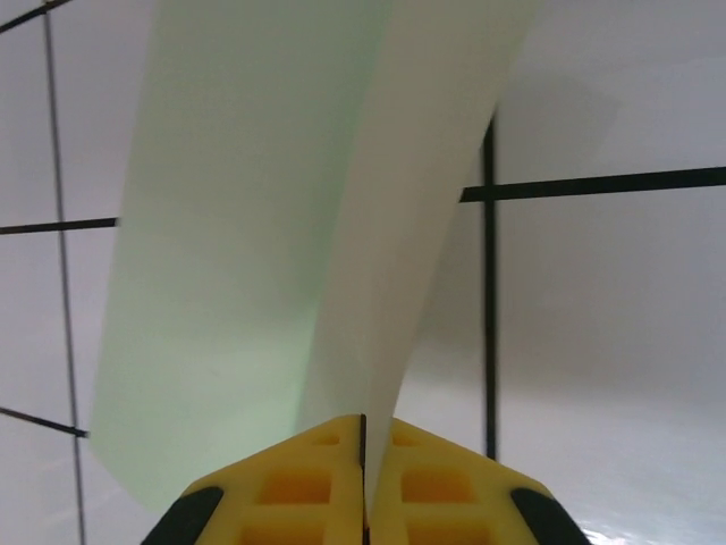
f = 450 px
### Along the viewing direction, how far away is the paper at (251, 227)? [cm] Digits only.
15.5

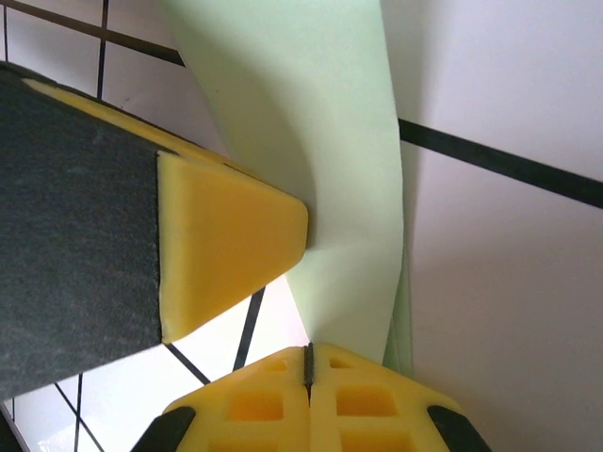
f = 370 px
### Along the viewing direction, how far away is the table at (509, 282)? [cm] Digits only.
6.9

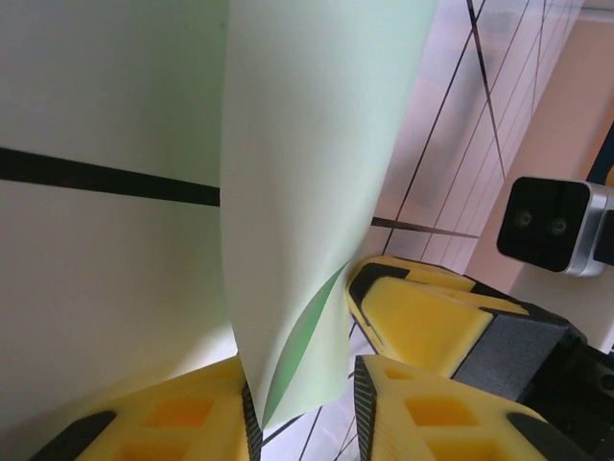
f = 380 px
### Along the viewing direction, how far away is the paper at (307, 192)? [cm] Digits only.
8.7

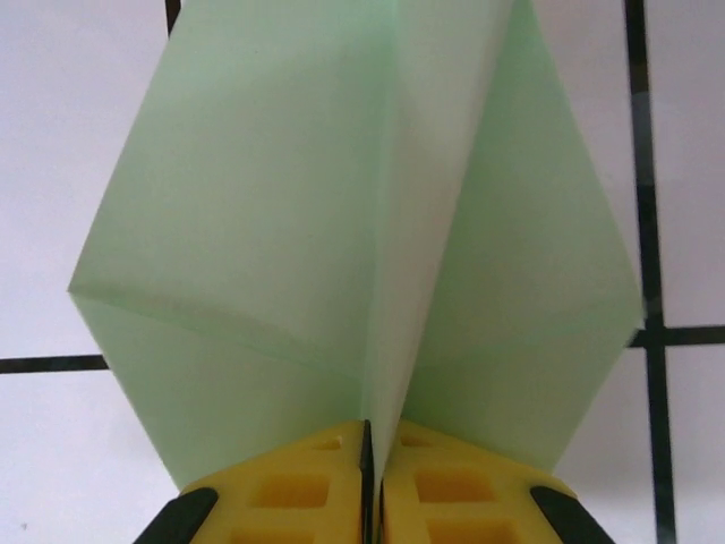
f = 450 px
### Along the viewing direction, how far away is the paper plane at (340, 226)? [cm] Digits only.
9.9

